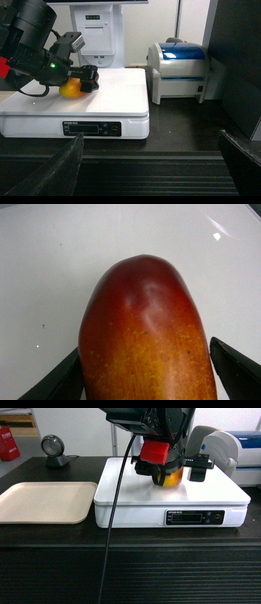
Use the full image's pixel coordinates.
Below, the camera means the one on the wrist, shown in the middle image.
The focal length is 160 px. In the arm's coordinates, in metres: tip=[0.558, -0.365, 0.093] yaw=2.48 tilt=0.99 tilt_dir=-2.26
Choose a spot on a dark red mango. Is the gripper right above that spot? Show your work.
Dark red mango: at (142, 339)
Spot straight below the gripper: (148, 342)
Gap right in the image ~ -0.006 m
Gap up in the image ~ -0.007 m
Image right, in the arm's axes = (cos(yaw), sin(yaw)) = (cos(2.48), sin(2.48)) = (-0.789, 0.614)
Image up, in the arm's axes = (-sin(yaw), cos(yaw)) = (-0.614, -0.789)
Move = gap right * image right + gap up * image up = -0.006 * (-0.789, 0.614) + (-0.007) * (-0.614, -0.789) = (0.009, 0.002) m
Goal = tip + move = (0.558, -0.365) + (0.009, 0.002) = (0.567, -0.363) m
Length of the move = sqrt(0.009**2 + 0.002**2) = 0.009 m
Lined up (within 0.02 m)? 0.009 < 0.02, so yes
